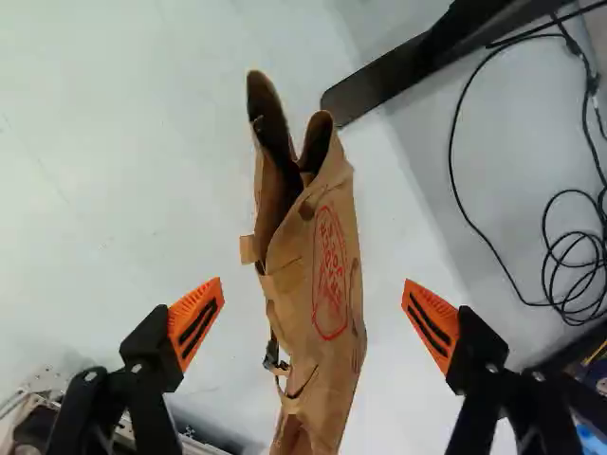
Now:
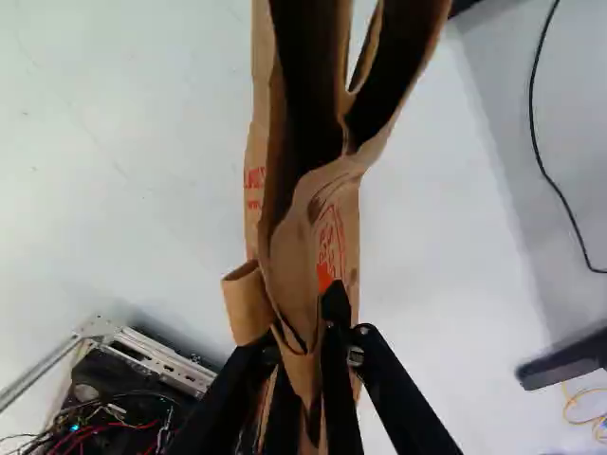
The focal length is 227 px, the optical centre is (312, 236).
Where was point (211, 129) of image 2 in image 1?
[175, 185]
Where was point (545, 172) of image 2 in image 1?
[469, 218]
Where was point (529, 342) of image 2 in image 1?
hidden
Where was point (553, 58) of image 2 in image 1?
[465, 131]
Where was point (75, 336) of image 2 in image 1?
[20, 392]
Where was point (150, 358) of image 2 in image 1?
hidden
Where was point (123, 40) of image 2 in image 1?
[97, 108]
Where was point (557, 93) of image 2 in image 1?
[471, 158]
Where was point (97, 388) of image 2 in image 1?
[40, 449]
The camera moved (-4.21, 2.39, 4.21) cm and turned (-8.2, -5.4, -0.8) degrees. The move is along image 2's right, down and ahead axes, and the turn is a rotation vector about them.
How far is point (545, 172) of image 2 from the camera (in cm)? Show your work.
Match in image 1: (469, 218)
Lens distortion: too large to triangulate
Depth ~ 42.5 cm
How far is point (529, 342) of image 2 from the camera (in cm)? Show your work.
Match in image 1: hidden, so can't triangulate
Depth ~ 57.1 cm
